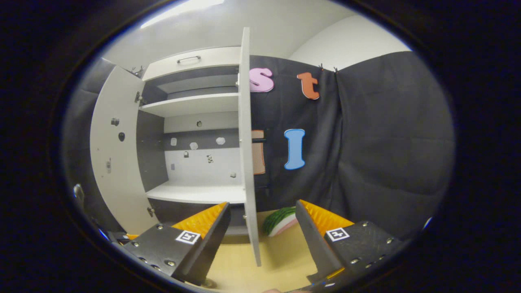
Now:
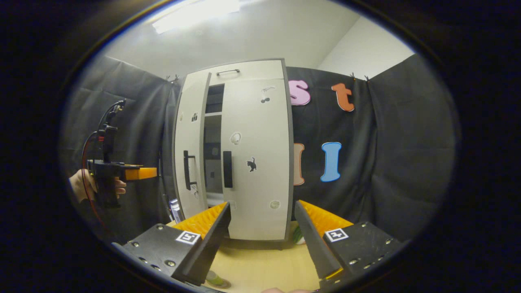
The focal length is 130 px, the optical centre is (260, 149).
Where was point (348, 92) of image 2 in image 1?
[314, 81]
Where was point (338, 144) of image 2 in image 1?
[302, 131]
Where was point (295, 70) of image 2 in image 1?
[261, 59]
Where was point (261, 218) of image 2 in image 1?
hidden
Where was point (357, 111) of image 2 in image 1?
[323, 99]
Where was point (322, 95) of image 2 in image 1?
[286, 82]
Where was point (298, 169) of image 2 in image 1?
[261, 157]
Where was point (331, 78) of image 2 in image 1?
[298, 68]
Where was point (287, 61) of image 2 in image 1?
[253, 50]
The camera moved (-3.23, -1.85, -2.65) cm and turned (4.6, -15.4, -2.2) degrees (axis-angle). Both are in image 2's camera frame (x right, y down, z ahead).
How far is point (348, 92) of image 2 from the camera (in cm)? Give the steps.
Same point in image 1: (314, 81)
Lens distortion: too large to triangulate
Estimated depth ≈ 80.7 cm
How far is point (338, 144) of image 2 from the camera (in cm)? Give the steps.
Same point in image 1: (302, 131)
Lens distortion: too large to triangulate
Estimated depth ≈ 81.4 cm
